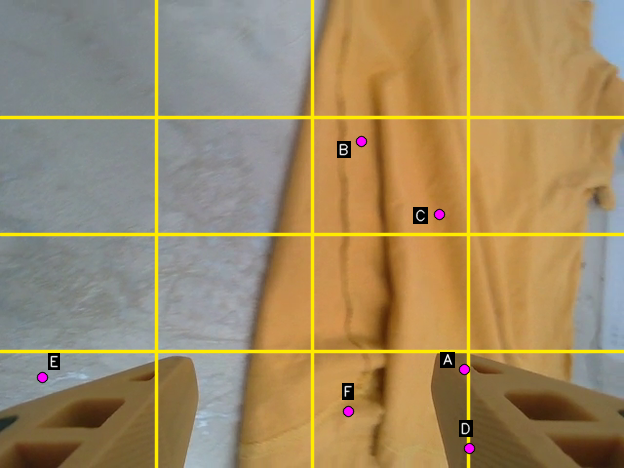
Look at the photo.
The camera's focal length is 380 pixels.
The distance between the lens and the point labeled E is 0.14 metres.
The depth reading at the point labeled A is 0.08 metres.
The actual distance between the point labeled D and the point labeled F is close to 0.17 metres.
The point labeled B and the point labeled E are 0.20 metres apart.
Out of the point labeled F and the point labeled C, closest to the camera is the point labeled F.
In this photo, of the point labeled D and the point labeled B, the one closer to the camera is the point labeled D.
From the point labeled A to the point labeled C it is 0.23 metres.
